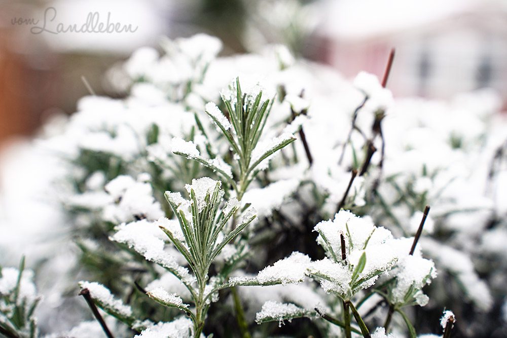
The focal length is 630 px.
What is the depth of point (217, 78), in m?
0.41
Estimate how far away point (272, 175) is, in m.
0.36
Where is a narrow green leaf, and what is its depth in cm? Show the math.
Position in the image: (359, 267)
Edges: (352, 282), (365, 252)
Size in pixels = sqrt((365 - 352)^2 + (282 - 252)^2) = 33 px
Actual size ≈ 1.3 cm
Distance = focal length * actual size / size in pixels = 630 * 1.3 / 33 = 24.8 cm
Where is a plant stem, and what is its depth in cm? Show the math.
Position in the image: (420, 229)
Edges: (410, 255), (428, 205)
Size in pixels = sqrt((428 - 410)^2 + (255 - 205)^2) = 53 px
Actual size ≈ 2.4 cm
Distance = focal length * actual size / size in pixels = 630 * 2.4 / 53 = 28.5 cm
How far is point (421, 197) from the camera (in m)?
0.36
